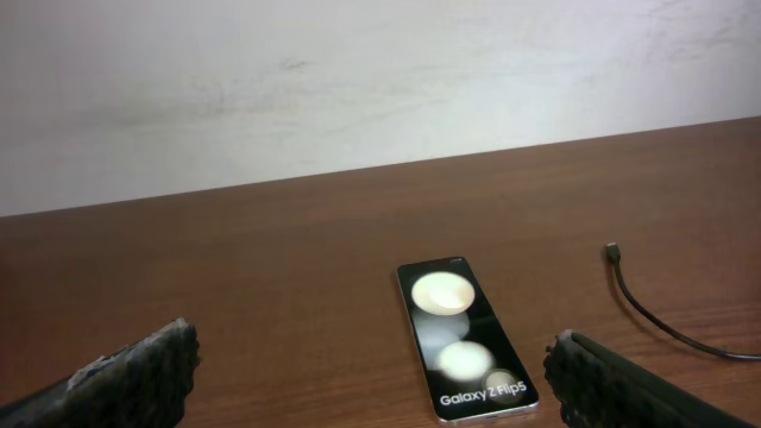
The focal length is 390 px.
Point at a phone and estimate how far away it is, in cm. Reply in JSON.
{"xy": [482, 388], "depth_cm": 26.4}
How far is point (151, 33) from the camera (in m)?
0.502
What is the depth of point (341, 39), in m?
0.531
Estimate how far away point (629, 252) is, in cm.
38.2
